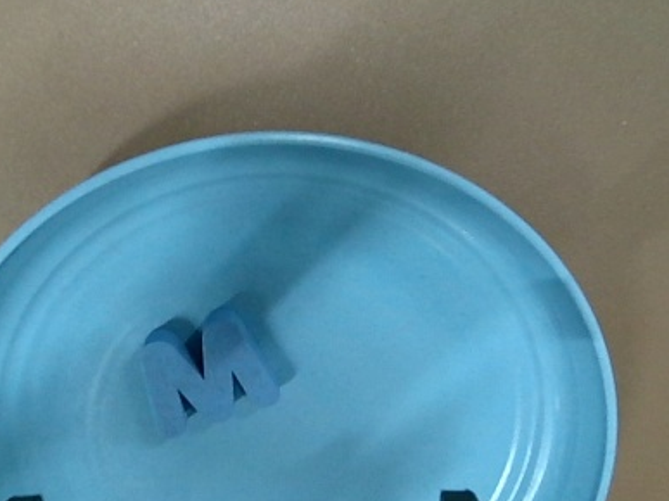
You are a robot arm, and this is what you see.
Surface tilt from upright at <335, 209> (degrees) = 72
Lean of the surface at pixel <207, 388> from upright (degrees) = 88
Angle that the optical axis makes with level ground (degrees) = 72
